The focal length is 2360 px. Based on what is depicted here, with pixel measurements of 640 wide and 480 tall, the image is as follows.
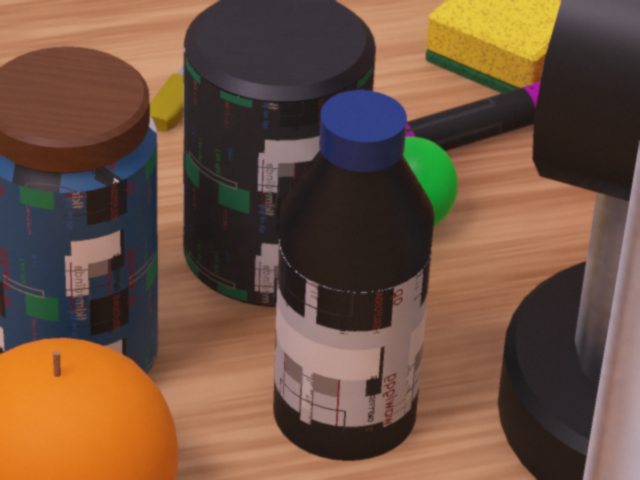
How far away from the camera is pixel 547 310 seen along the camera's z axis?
2.967 feet

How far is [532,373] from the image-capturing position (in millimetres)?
877

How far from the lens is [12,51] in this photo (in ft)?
3.546

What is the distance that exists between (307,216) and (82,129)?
0.084 m

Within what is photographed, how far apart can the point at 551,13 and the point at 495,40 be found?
0.035m

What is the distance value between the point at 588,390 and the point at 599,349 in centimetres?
1.8

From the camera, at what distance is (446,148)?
3.372ft

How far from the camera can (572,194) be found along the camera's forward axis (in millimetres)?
1016

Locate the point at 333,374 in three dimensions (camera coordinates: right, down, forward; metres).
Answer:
(0.005, 0.049, 0.860)

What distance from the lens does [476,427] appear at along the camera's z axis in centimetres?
90.4

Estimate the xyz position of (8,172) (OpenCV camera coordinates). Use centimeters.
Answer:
(-11.0, -2.4, 83.5)

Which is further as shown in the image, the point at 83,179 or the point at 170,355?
the point at 170,355

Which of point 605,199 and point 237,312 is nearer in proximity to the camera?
point 605,199

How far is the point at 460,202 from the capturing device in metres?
1.009

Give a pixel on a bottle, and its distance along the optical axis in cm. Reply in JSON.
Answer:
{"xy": [352, 286], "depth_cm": 83.2}

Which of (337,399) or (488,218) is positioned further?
(488,218)

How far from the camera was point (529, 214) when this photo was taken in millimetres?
1005

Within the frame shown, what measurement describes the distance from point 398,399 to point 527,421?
0.048m

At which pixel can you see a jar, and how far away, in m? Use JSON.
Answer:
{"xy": [78, 203], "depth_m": 0.834}
